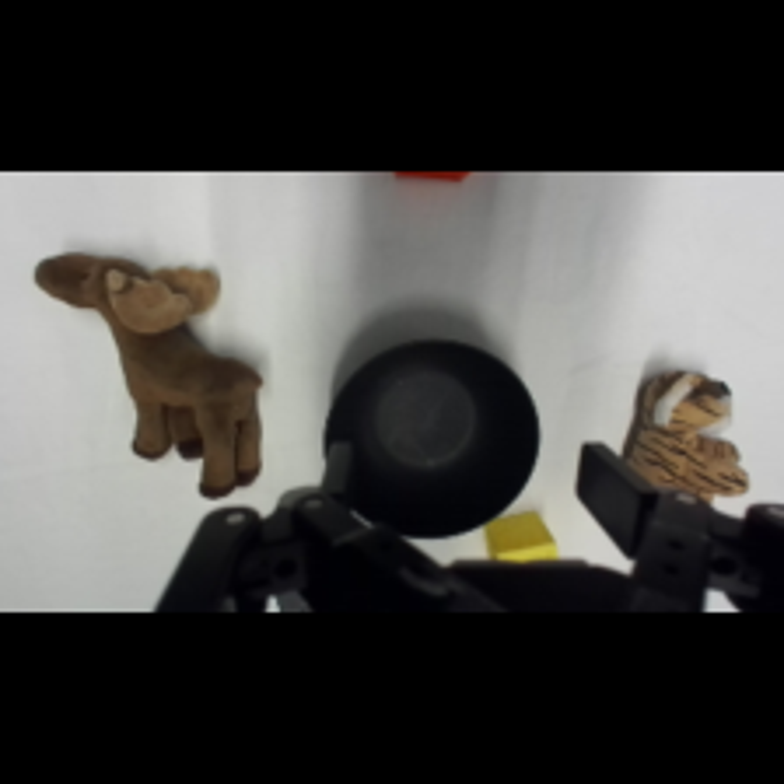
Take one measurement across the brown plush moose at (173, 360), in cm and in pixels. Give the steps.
Physical size ≈ 21.6 cm
Opposite edges: (114, 256), (244, 484)
Size in the image = √((244 - 114)² + (484 - 256)²) = 262 px
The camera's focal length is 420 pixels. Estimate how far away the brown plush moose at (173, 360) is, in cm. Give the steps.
Depth = focal length × physical size / size in the image = 420 × 21.6 / 262 = 34.6 cm
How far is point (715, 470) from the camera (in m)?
0.356
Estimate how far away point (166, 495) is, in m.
0.424
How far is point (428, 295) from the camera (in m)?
0.372
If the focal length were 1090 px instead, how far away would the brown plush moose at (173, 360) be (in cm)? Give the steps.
Depth = focal length × physical size / size in the image = 1090 × 21.6 / 262 = 89.9 cm
